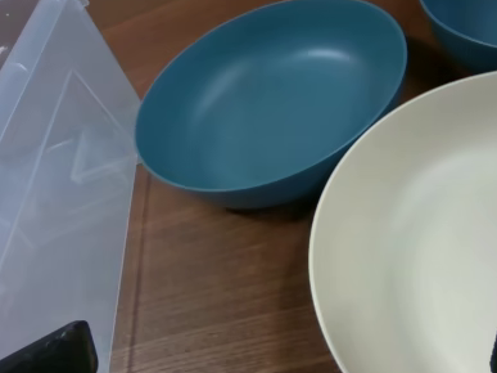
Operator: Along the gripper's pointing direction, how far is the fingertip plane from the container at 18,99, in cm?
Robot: 13.3 cm.
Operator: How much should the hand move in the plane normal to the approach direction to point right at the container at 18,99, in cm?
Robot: Left 14.4 cm / up 2.7 cm.
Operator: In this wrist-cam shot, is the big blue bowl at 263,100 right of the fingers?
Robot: No.
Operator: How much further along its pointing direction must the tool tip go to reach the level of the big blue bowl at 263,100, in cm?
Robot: 27.6 cm.
